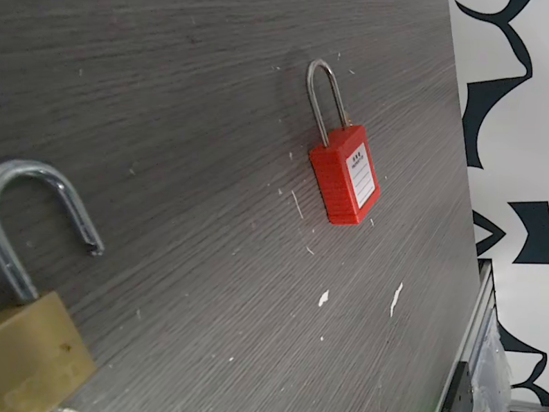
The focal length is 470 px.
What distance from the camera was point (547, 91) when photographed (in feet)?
1.797

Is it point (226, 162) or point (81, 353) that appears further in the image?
point (226, 162)

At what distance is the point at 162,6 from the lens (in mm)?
205

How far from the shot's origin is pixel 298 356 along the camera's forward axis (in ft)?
0.853

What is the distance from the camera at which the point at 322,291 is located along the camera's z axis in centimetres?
28.3

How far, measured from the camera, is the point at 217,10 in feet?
0.746

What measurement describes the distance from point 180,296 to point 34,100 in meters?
0.076

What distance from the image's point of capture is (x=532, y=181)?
0.595 metres

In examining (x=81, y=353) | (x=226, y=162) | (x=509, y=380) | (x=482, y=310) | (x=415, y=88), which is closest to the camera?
(x=81, y=353)

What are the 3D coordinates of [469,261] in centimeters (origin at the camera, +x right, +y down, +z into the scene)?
(25.5, 6.6, 57.3)

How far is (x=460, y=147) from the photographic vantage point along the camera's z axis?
1.824 ft

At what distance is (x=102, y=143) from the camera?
18.1 centimetres

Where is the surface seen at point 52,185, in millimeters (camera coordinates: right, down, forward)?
(-61, -4, 166)

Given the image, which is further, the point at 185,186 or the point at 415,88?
the point at 415,88

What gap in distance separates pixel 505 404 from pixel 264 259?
25.64 inches

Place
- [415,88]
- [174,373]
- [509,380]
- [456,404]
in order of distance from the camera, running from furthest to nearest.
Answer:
[509,380]
[456,404]
[415,88]
[174,373]

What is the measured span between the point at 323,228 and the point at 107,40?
14.5 centimetres

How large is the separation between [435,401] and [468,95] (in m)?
0.389

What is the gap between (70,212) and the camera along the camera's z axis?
0.556 feet

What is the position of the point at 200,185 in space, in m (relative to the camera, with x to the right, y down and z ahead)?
(-0.027, -0.007, 0.213)

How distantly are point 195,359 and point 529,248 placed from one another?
0.590 m

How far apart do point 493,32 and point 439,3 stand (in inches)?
4.79

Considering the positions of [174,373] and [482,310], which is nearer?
[174,373]
